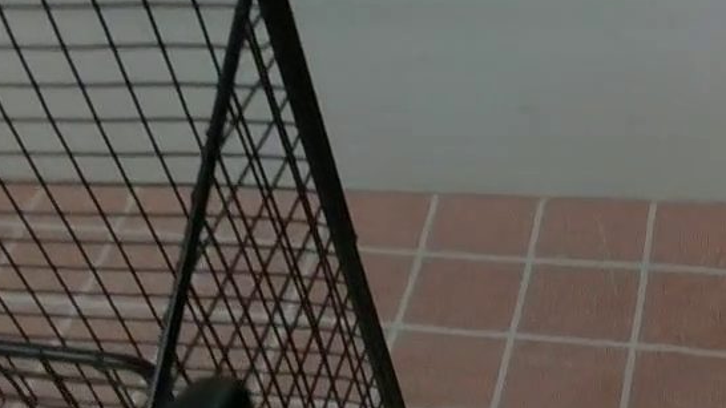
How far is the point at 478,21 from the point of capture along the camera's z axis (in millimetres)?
473

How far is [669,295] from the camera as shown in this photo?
483mm

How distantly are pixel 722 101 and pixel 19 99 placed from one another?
0.322m

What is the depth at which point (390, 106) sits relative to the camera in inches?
20.56

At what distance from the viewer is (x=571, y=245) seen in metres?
0.513

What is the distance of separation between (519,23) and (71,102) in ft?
0.733

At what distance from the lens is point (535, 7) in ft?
1.513

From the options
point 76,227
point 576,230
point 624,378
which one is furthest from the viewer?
point 76,227

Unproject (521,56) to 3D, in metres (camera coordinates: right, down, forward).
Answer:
(0.064, -0.060, 0.481)

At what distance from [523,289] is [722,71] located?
122mm

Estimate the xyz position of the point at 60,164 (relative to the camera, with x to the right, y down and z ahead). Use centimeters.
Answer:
(-14.8, -2.0, 61.1)

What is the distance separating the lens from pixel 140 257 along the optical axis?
56.0cm

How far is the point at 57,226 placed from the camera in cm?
58.8

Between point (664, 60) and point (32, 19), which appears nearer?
point (664, 60)

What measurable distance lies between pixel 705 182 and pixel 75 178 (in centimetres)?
30.4

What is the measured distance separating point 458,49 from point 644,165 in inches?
3.80

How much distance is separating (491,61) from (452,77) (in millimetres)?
20

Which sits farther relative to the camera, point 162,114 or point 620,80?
point 162,114

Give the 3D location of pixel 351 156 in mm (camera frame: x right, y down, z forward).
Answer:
(-5, -22, 551)

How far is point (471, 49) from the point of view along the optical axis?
0.485 meters

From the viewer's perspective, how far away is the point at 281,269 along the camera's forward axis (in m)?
0.543

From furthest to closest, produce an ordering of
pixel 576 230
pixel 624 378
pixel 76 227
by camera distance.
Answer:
pixel 76 227
pixel 576 230
pixel 624 378

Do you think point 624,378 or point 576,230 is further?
point 576,230
